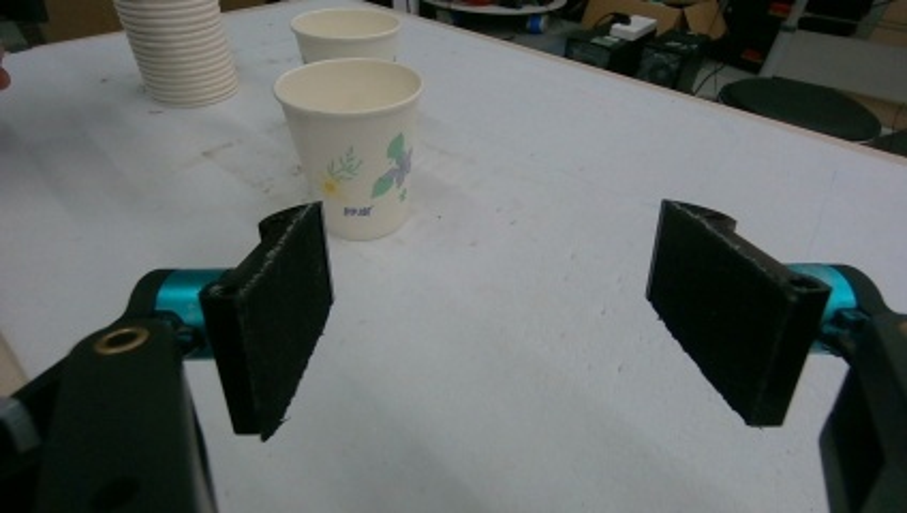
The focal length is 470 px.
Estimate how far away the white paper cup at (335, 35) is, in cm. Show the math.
True span ≈ 6.4 cm
Opposite edges: (296, 37), (397, 32)
Span in the image = √((397 - 296)² + (37 - 32)²) = 101 px
Depth = focal length × true span / span in the image = 470 × 6.4 / 101 = 29.8 cm
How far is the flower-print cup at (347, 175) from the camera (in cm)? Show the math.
True span ≈ 10.1 cm
Opposite edges: (347, 60), (347, 238)
Span in the image = 238 - 60 = 178 px
Depth = focal length × true span / span in the image = 470 × 10.1 / 178 = 26.7 cm
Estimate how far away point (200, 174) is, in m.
0.308
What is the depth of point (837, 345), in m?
0.076
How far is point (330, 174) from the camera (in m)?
0.234
